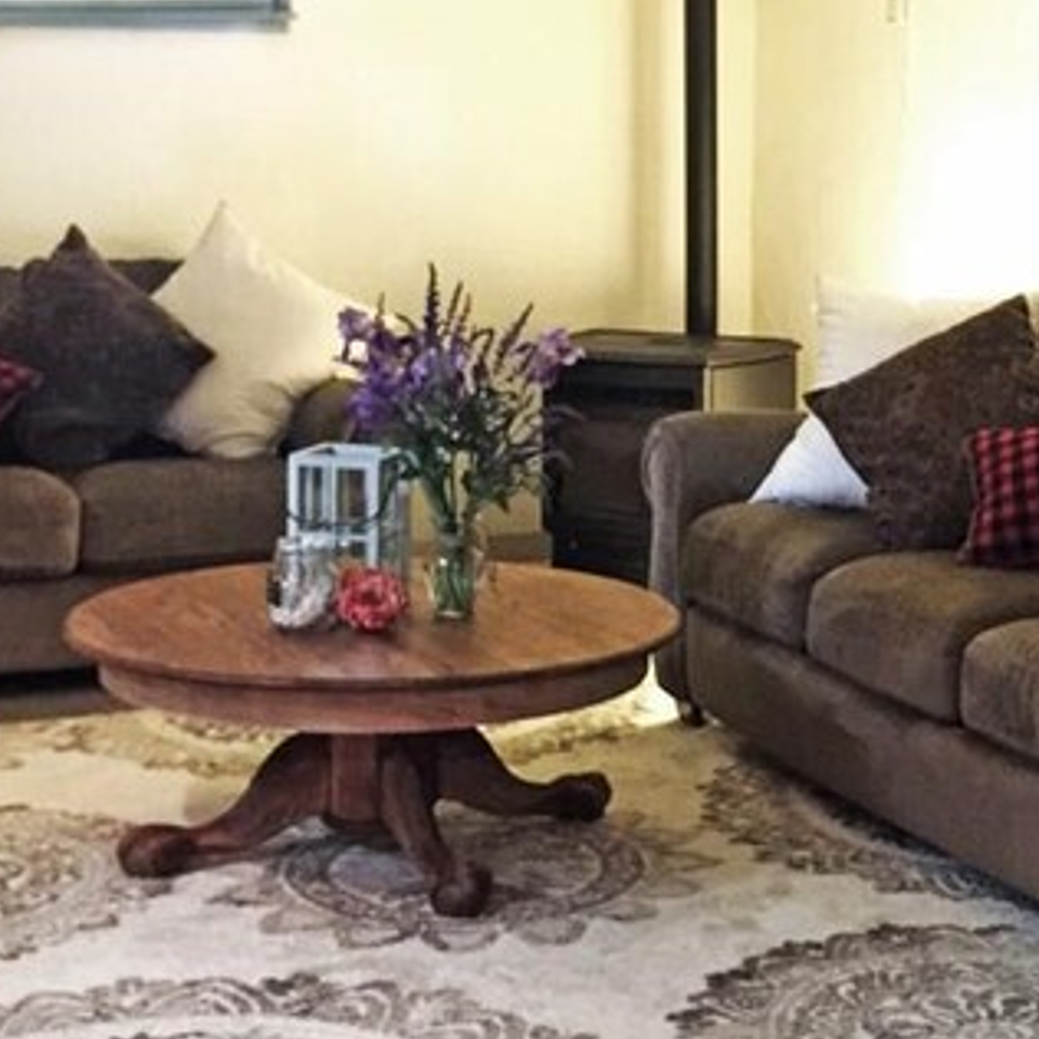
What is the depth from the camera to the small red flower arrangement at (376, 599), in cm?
391.8
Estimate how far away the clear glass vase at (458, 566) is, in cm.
402.3
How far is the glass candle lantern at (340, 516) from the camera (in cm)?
398.8
